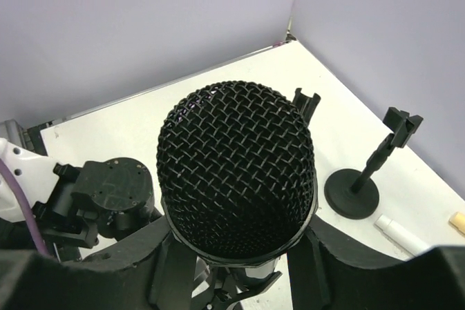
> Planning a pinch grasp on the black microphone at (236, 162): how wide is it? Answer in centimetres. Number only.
5.3
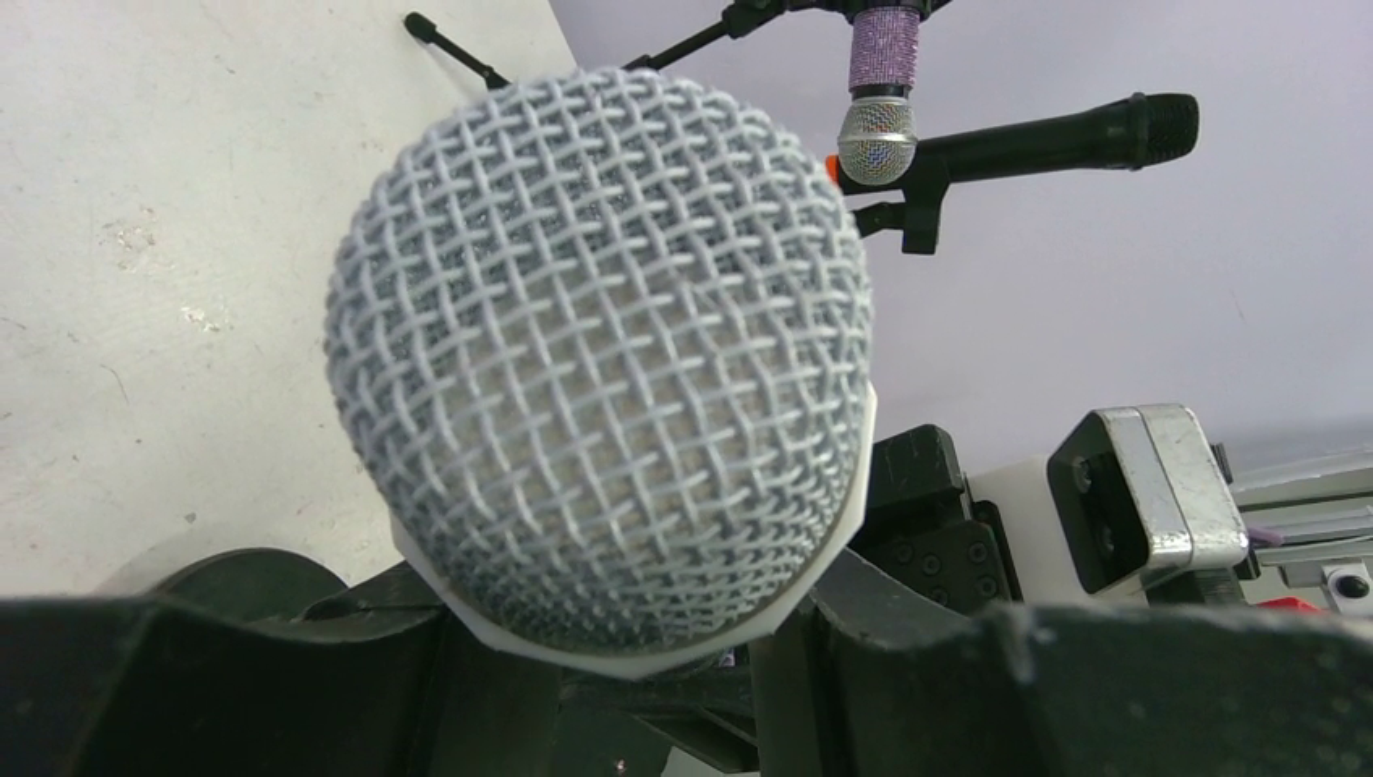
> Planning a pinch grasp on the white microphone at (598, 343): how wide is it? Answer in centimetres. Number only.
5.5
